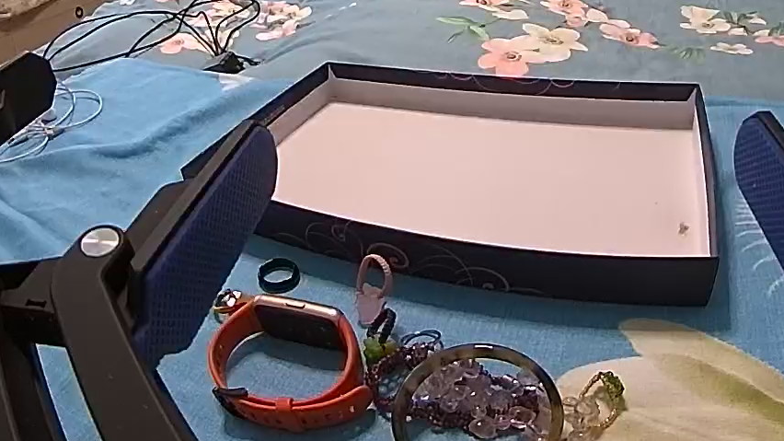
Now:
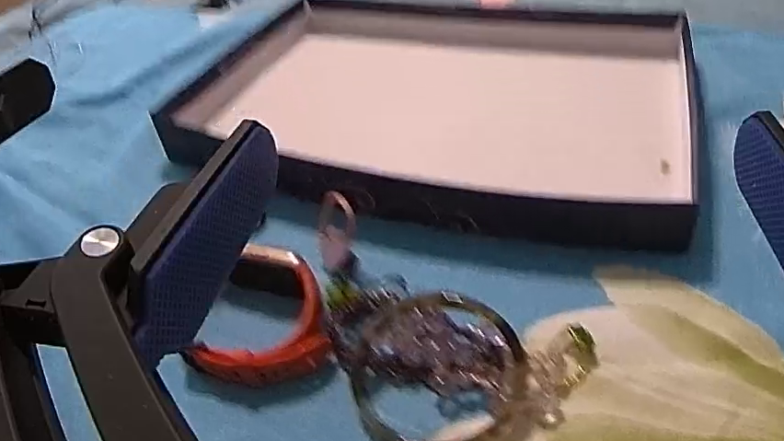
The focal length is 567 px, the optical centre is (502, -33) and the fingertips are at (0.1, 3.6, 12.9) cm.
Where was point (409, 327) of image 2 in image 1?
[447, 375]
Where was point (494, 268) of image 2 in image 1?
[525, 323]
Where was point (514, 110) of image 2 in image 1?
[537, 176]
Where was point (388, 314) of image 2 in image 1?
[426, 364]
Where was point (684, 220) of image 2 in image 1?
[703, 277]
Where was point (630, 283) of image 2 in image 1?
[655, 335]
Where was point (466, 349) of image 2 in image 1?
[501, 395]
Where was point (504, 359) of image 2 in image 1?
[539, 404]
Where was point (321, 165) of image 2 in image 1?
[354, 222]
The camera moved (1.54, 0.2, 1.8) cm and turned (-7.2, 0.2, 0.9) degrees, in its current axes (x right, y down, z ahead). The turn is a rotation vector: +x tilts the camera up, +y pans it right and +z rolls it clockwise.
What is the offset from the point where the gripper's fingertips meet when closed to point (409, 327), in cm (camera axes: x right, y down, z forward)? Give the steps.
Same point in image 1: (447, 375)
Lens distortion: too large to triangulate
Depth ≈ 17.7 cm
Right of the camera ≈ -3.4 cm
Down from the camera ≈ 13.3 cm
Offset = (right, down, depth) - fingertips = (-3.4, 13.3, 17.7) - (0.1, 3.6, 12.9) = (-3.5, 9.7, 4.8) cm
Between the fingers? no
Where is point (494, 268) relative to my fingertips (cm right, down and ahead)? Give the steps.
Same point in image 1: (525, 323)
Lens distortion: too large to triangulate
Depth ≈ 22.1 cm
Right of the camera ≈ -0.3 cm
Down from the camera ≈ 13.0 cm
Offset = (right, down, depth) - fingertips = (-0.3, 13.0, 22.1) - (0.1, 3.6, 12.9) = (-0.4, 9.4, 9.2) cm
Between the fingers? no
